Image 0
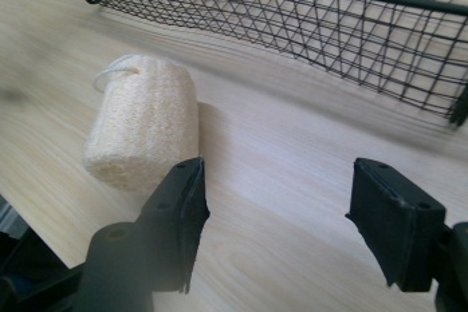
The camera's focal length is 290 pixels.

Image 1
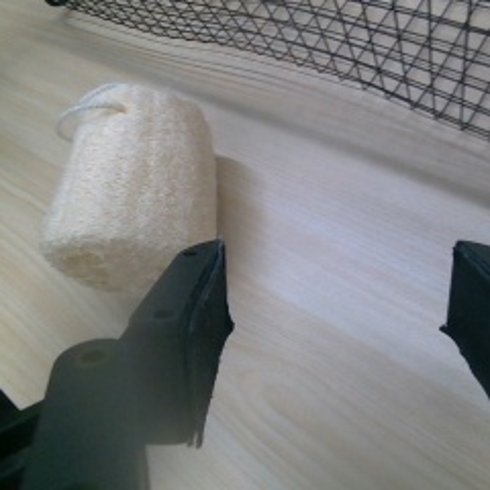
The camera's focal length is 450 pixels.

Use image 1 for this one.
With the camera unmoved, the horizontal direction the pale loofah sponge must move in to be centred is right.
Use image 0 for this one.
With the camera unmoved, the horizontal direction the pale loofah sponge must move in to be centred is right.
